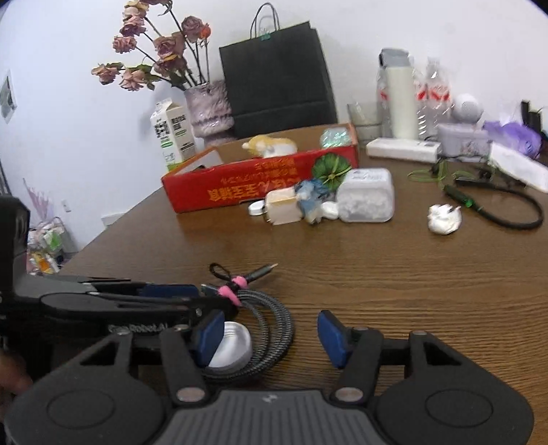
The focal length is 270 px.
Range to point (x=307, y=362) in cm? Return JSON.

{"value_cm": 16}

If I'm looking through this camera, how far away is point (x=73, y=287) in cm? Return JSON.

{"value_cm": 15}

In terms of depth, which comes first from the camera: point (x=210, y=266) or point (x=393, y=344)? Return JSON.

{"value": "point (x=393, y=344)"}

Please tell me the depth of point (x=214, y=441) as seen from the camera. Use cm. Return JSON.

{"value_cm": 4}

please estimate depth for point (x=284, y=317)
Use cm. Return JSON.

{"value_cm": 19}

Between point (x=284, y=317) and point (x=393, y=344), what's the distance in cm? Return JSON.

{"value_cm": 12}

